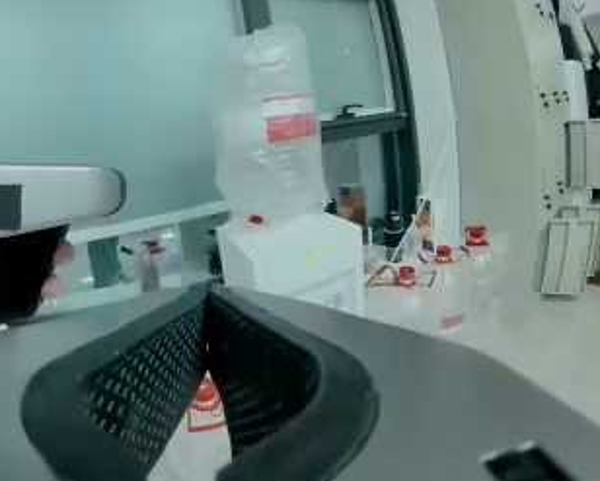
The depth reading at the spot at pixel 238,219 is 728 millimeters.
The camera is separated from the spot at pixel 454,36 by 1186 millimeters.
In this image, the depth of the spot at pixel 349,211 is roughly 1903 millimeters.
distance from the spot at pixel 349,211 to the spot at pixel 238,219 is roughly 1268 millimeters
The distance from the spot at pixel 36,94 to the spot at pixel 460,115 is 1879 millimeters.
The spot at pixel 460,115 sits 1349 millimeters from the camera.
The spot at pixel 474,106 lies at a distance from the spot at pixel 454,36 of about 346 millimeters.
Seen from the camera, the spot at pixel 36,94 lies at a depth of 682 millimeters.
